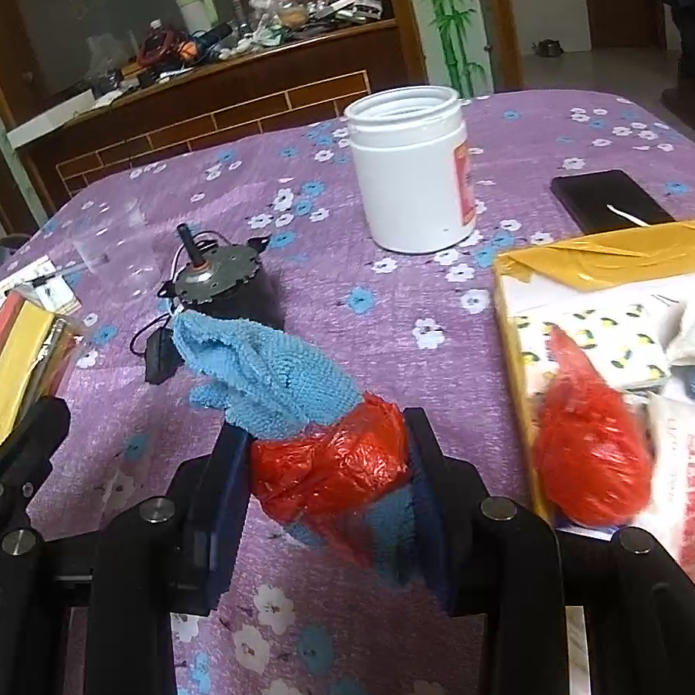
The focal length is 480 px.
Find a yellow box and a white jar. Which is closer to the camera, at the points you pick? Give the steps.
Yellow box: pixel (600, 262), depth ≈ 24.6 cm
White jar: pixel (407, 136), depth ≈ 29.7 cm
Comparison: 24.6 < 29.7
Answer: yellow box
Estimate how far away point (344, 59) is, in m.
1.086
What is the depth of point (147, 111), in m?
1.174
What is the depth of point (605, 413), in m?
0.123
